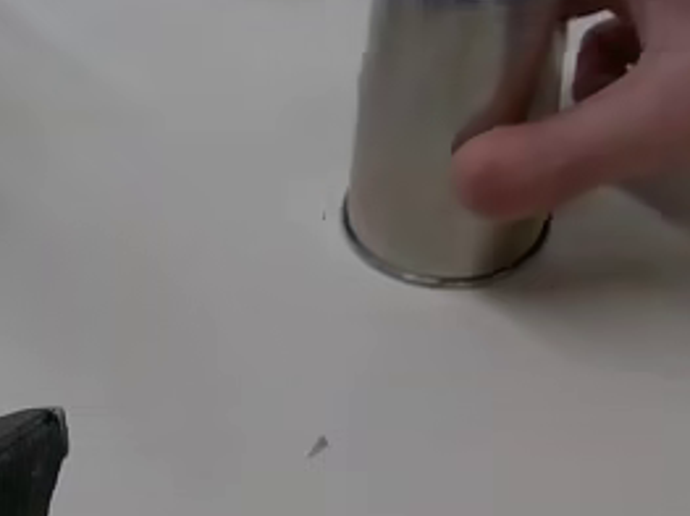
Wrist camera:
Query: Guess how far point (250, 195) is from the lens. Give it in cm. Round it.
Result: Around 31 cm.
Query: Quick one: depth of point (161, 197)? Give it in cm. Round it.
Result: I'd say 30 cm.
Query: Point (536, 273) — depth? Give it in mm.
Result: The depth is 284 mm.
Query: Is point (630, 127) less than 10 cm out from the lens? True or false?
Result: False.
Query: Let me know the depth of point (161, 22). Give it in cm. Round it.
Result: It's 38 cm away.
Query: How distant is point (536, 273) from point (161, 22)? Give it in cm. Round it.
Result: approx 17 cm
